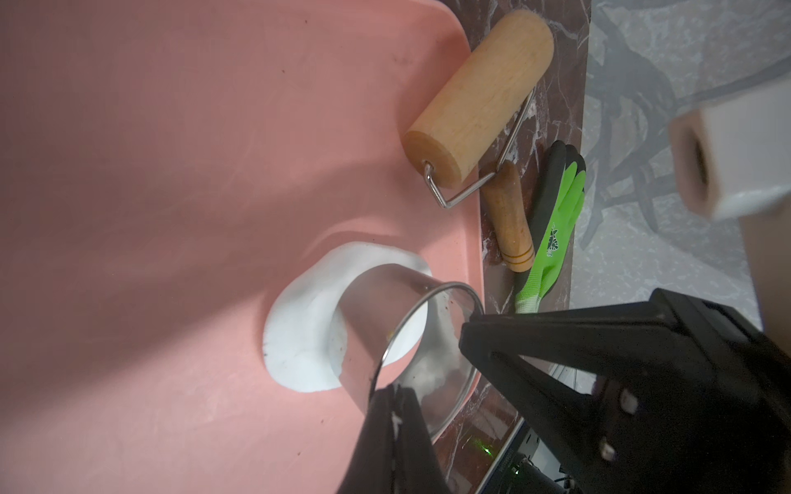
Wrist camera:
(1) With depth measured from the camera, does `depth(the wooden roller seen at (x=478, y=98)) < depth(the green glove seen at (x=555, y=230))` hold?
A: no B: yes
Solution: B
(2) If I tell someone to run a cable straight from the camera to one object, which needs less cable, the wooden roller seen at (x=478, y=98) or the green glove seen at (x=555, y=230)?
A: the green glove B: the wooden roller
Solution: B
